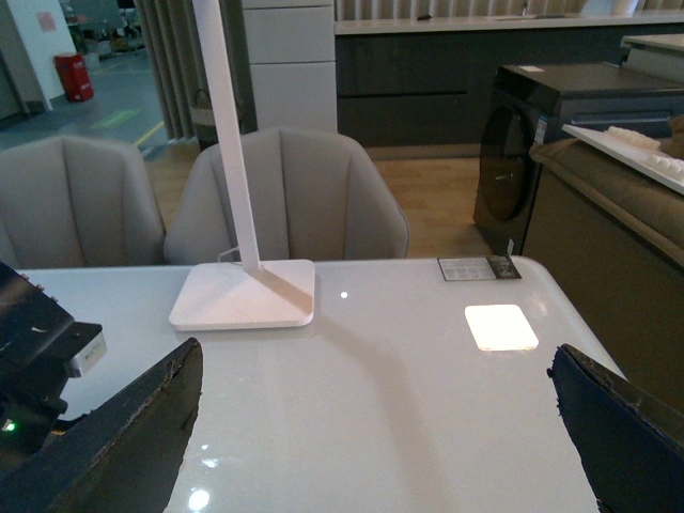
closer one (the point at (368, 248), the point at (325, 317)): The point at (325, 317)
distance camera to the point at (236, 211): 26.5 inches
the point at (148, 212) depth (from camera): 36.3 inches
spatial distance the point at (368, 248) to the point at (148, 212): 19.1 inches
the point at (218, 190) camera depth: 35.5 inches
